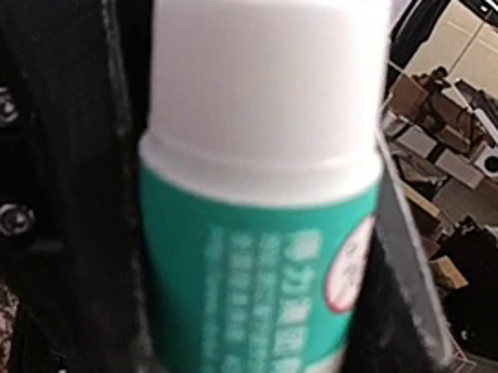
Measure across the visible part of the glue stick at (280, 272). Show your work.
Actual size ~ 2.0 cm
Edges: (152, 265), (361, 277)
Size in the image = sqrt((361 - 152)**2 + (277 - 265)**2) = 209 px
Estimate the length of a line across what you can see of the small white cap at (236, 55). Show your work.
Actual size ~ 2.0 cm
Edges: (152, 52), (385, 62)
Size in the image = sqrt((385 - 152)**2 + (62 - 52)**2) = 233 px
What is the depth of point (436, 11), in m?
0.716
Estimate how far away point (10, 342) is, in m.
0.525
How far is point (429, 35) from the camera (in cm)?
72.6
